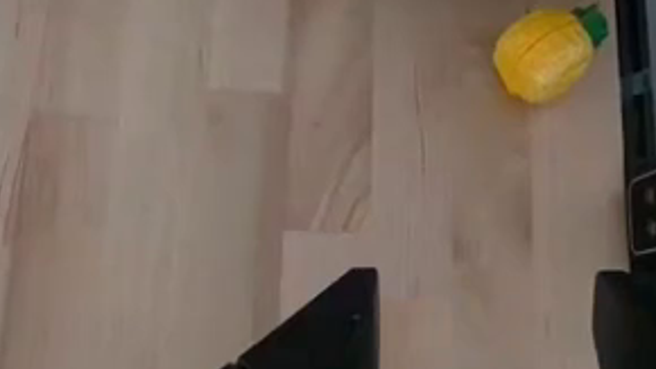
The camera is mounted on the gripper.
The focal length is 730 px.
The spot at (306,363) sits 7.5 centimetres from the camera.
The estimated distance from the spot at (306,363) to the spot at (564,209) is 36.1 centimetres.
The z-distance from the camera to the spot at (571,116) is 42.2 centimetres.
